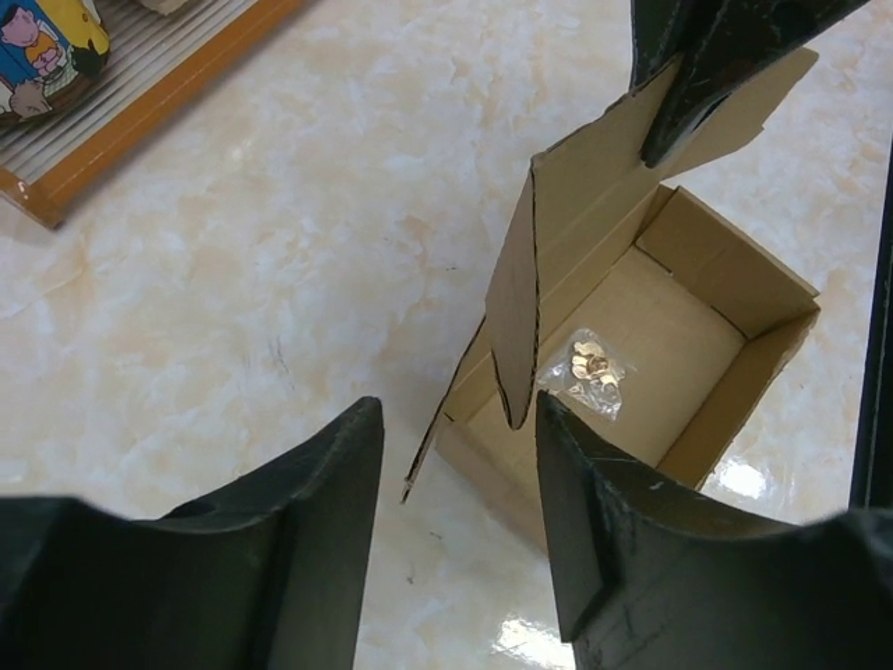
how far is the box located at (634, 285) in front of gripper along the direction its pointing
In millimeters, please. 149 mm.
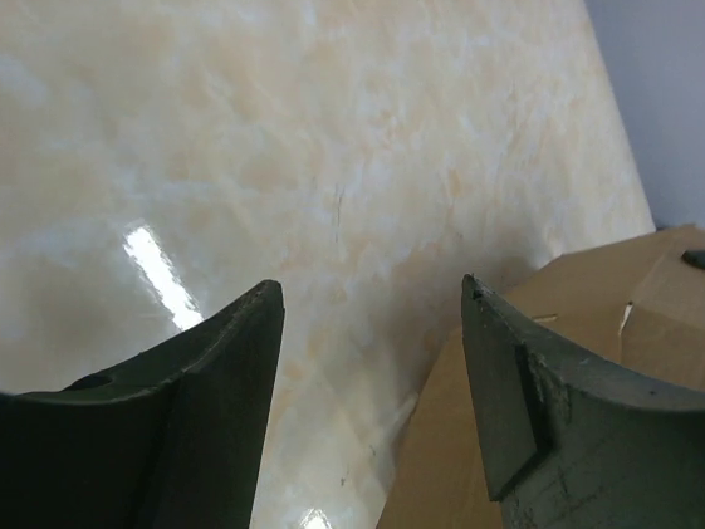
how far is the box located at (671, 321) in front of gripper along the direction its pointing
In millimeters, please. 15 mm.
